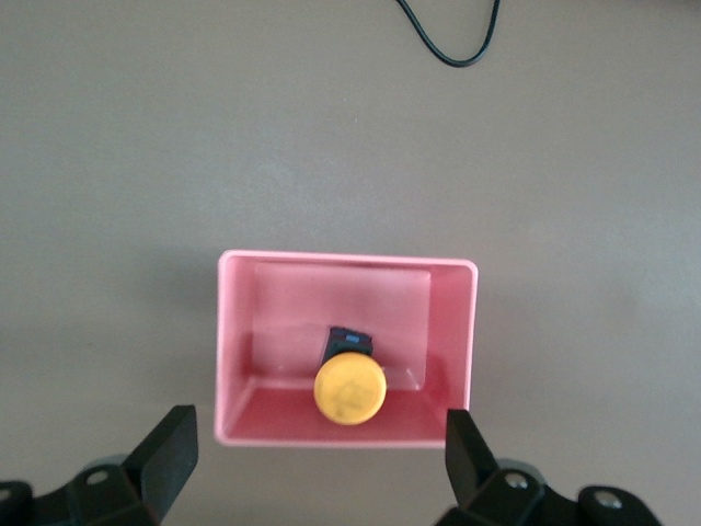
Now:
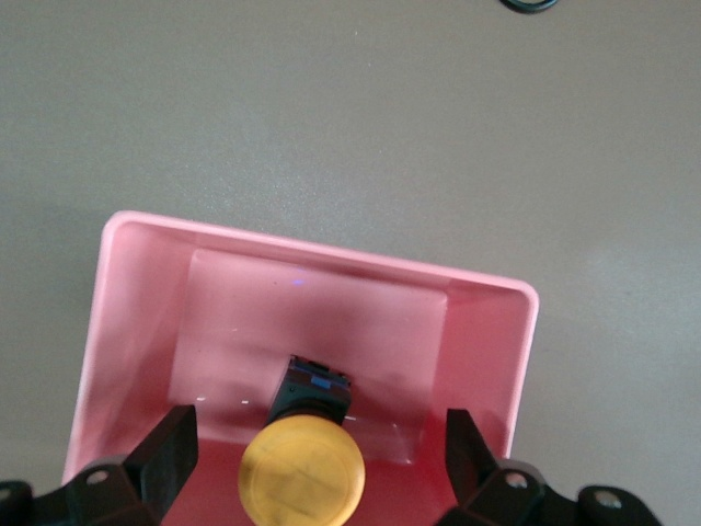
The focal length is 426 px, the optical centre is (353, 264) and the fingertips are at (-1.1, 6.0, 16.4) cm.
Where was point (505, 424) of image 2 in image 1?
[466, 355]
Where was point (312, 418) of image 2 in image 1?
[351, 354]
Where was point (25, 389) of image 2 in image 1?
[160, 369]
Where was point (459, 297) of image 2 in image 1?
[436, 273]
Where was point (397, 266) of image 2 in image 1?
[391, 261]
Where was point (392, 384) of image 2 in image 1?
[400, 336]
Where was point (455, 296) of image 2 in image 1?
[434, 272]
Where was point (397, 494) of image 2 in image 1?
[411, 406]
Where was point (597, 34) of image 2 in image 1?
[514, 74]
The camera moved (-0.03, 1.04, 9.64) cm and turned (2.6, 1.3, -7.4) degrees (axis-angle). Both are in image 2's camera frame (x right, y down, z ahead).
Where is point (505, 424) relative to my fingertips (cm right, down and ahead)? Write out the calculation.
Match in image 1: (466, 355)
Lens distortion: small
Without the rotation = (466, 355) rotated by (-2.6, -1.3, 7.4) degrees = (443, 388)
Parallax in x = 443 − 505 = -62 px
Pixels from centre = 443 − 353 = 90 px
Depth = (focal length × move right − pixels from centre × move ahead) ÷ parallax = (426 × (-0.03) − 90 × 9.64) ÷ (-62) = (-12.78 − 867.6) ÷ (-62) = -880.38 ÷ (-62) = 14.2 cm
Right of the camera = (x − centre x) × depth ÷ focal length = (505 − 353) × 14.2 ÷ 426 = 5.1 cm
Down from the camera = (y − centre y) × depth ÷ focal length = (424 − 264) × 14.2 ÷ 426 = 5.3 cm
Offset = (right, down, depth) − fingertips = (5.1, 5.3, 14.2) − (-1.1, 6.0, 16.4) = (6.2, -0.7, -2.2) cm
Between the fingers? no
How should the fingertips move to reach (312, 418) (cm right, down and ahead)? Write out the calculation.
Match in image 1: (351, 354)
Lens distortion: small
Without the rotation = (351, 354) rotated by (-2.6, -1.3, 7.4) degrees = (328, 373)
Parallax in y = 373 − 418 = -45 px
Pixels from centre = 373 − 264 = 109 px
Depth = (focal length × move down − pixels from centre × move ahead) ÷ parallax = (426 × 1.04 − 109 × 9.64) ÷ (-45) = (443.04 − 1050.76) ÷ (-45) = -607.72 ÷ (-45) = 13.5 cm
Right of the camera = (x − centre x) × depth ÷ focal length = (312 − 353) × 13.5 ÷ 426 = -1.3 cm
Down from the camera = (y − centre y) × depth ÷ focal length = (418 − 264) × 13.5 ÷ 426 = 4.9 cm
Offset = (right, down, depth) − fingertips = (-1.3, 4.9, 13.5) − (-1.1, 6.0, 16.4) = (-0.2, -1.1, -2.9) cm
Between the fingers? maybe
